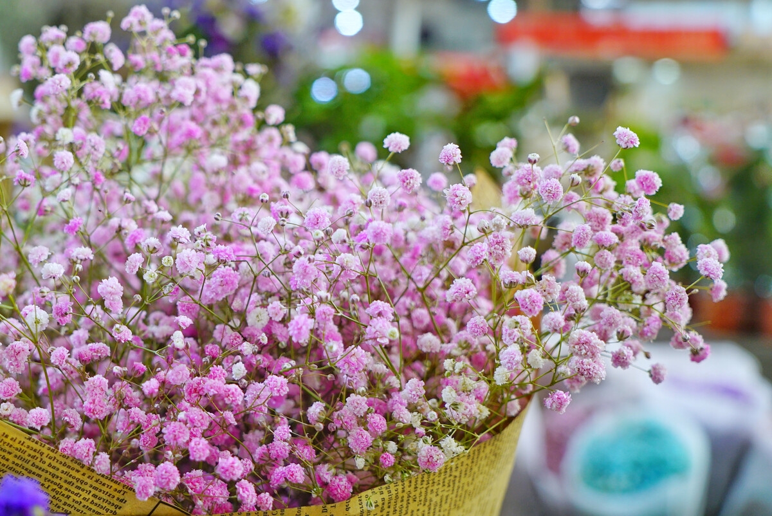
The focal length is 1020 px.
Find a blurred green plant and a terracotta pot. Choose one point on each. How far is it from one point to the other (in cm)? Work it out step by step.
Blurred green plant: at (408, 107), depth ≈ 181.0 cm
Terracotta pot: at (722, 312), depth ≈ 192.7 cm
Offset across the image ≈ 70.2 cm
Depth offset = 192.7 - 181.0 = 11.7 cm
Total distance = √(offset across the image² + depth offset²) = √(70.2² + 11.7²) = 71.2 cm
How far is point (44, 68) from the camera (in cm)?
96.4
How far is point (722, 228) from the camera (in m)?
1.92
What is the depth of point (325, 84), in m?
1.75
